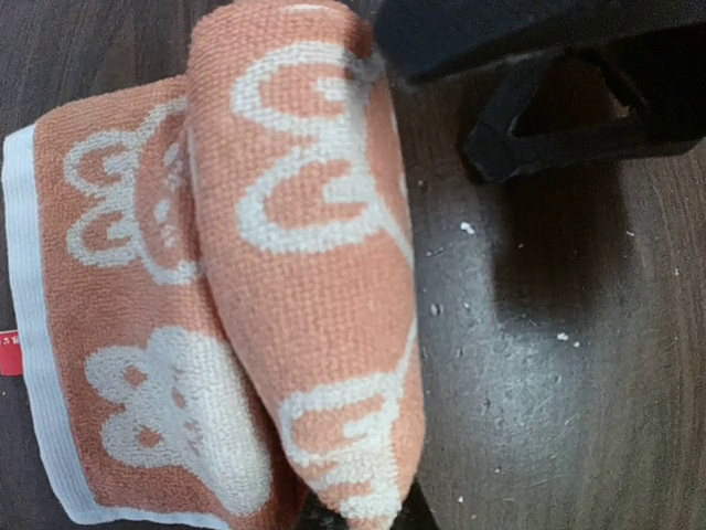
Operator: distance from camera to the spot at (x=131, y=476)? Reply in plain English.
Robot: I'd estimate 8.7 centimeters.
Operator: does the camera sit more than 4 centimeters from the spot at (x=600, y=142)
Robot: Yes.
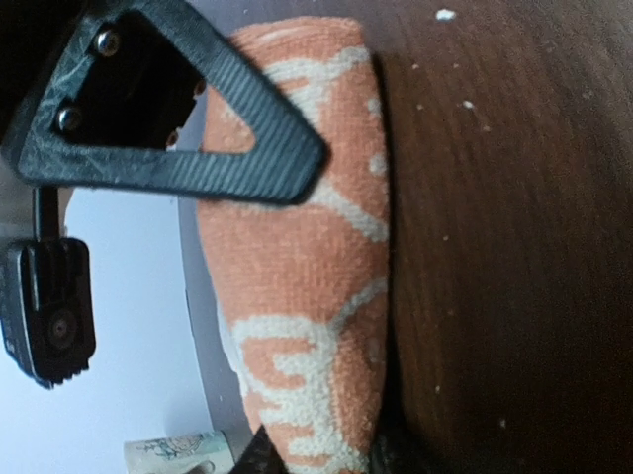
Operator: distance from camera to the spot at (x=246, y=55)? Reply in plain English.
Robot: I'd estimate 6.7 centimeters.
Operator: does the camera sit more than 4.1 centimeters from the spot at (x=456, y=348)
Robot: Yes.
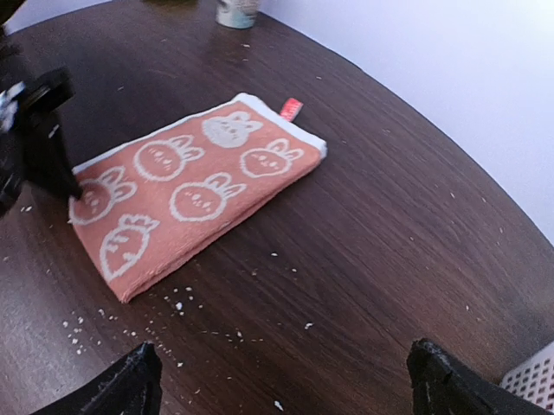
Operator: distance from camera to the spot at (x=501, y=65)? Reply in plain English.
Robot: I'd estimate 35.4 centimeters.
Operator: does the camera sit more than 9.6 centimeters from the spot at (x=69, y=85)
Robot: Yes.
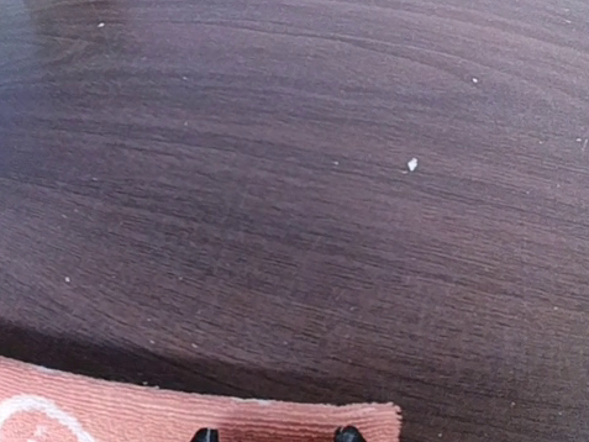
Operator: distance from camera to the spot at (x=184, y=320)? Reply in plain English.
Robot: I'd estimate 12.7 centimeters.
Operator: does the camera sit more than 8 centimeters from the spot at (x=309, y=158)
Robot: Yes.
